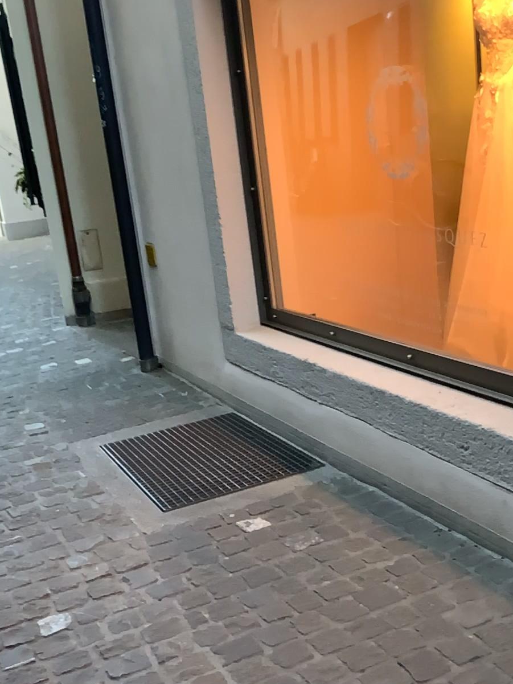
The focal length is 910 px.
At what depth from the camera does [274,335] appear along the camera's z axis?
3653 mm

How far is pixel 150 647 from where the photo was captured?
2267 millimetres

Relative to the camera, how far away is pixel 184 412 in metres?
4.30

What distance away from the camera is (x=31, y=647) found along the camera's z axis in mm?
2327

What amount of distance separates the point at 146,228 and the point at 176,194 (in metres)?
0.49

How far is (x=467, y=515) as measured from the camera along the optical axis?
261cm

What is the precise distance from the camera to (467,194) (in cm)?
367

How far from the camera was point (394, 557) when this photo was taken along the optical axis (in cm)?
258

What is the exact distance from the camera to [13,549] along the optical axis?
2.97 metres

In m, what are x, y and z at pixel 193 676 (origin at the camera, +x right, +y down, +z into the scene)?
(-0.15, 0.79, 2.11)

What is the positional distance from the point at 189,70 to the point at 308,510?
2.02 m

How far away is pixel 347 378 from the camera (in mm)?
3129

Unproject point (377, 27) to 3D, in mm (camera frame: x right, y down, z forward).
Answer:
(511, -1332, 3939)

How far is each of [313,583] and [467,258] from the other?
1705 millimetres

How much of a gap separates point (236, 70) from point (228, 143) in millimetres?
294

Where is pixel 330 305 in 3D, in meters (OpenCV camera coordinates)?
(0.33, -0.16, 4.12)
